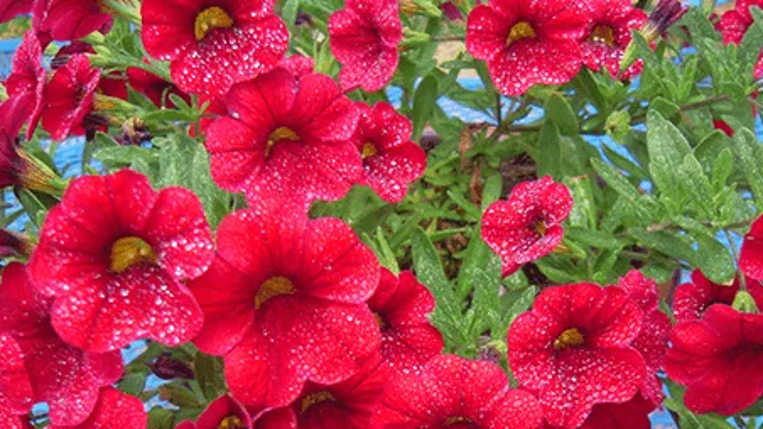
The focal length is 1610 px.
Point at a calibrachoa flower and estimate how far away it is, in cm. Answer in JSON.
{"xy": [287, 304], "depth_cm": 26.1}
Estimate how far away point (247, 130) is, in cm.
26.9
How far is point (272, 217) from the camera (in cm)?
25.1
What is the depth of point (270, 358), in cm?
25.5
